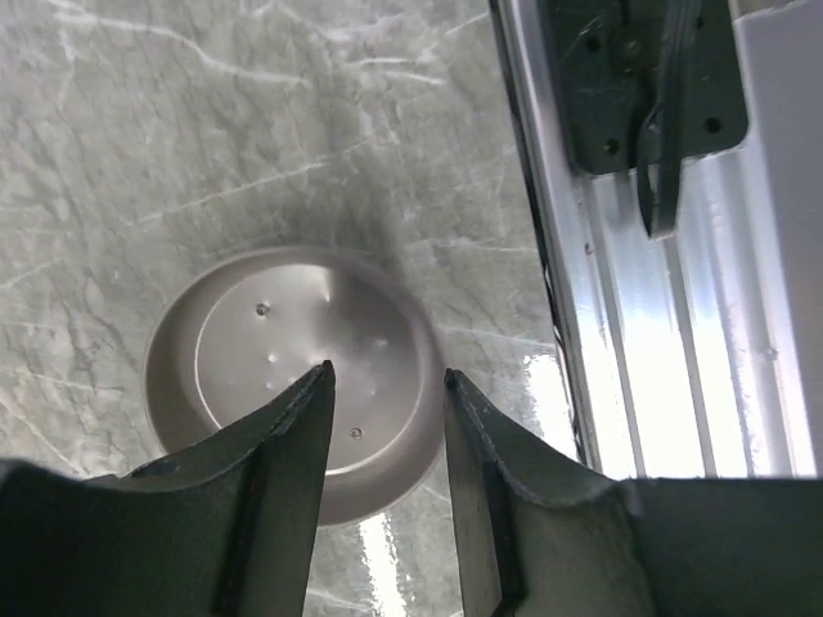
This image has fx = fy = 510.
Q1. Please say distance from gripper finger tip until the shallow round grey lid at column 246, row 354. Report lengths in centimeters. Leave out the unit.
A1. 8.6

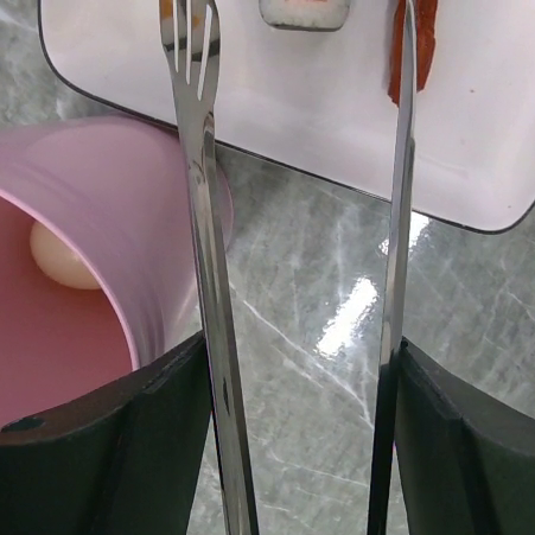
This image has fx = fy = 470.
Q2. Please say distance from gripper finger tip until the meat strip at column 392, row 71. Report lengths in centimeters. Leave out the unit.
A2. 14.9

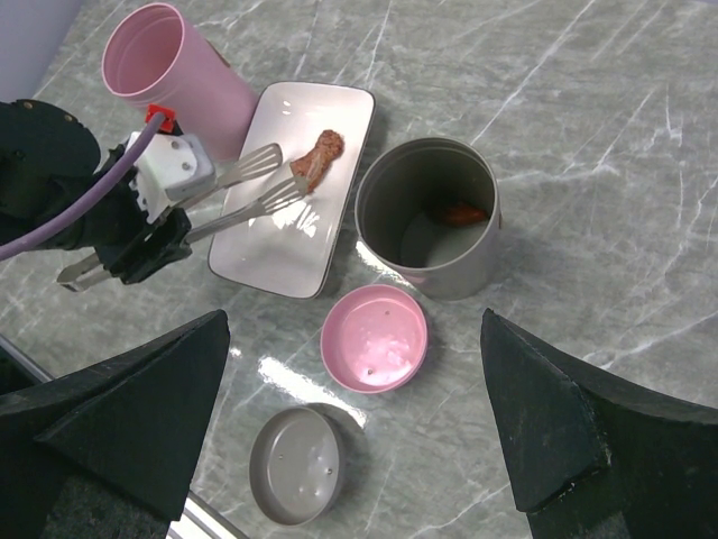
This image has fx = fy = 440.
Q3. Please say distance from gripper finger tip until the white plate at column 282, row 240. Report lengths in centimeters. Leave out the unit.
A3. 37.9

